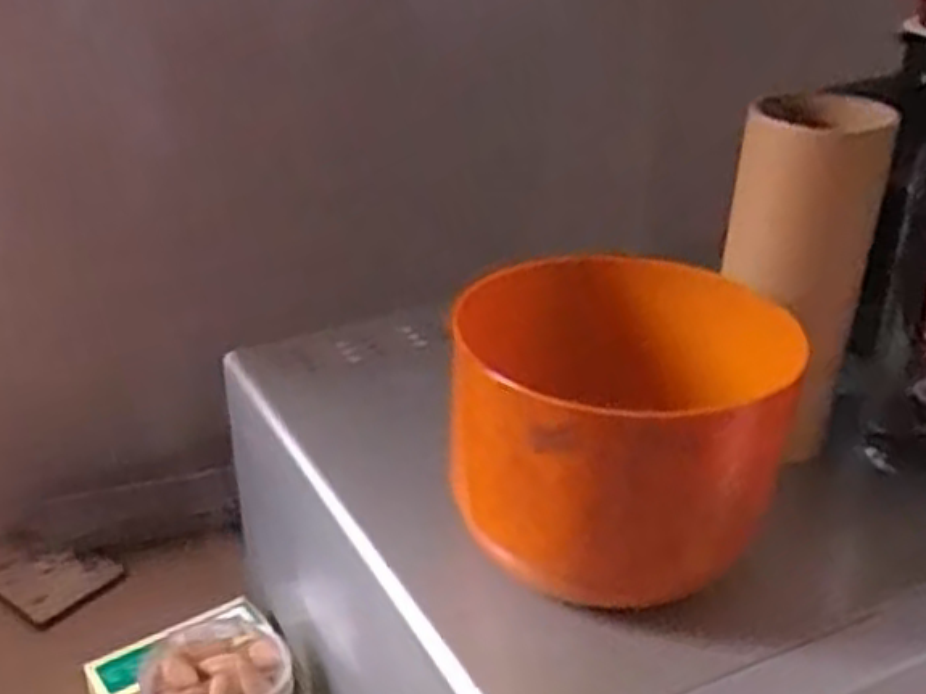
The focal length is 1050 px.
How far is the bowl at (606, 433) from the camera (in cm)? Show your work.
Edges: (448, 427), (792, 427)
Physical span ~ 13.9 cm
Span in pixels = 792 - 448 = 344 px
Depth = focal length * physical span / span in pixels = 1050 * 13.9 / 344 = 42.4 cm
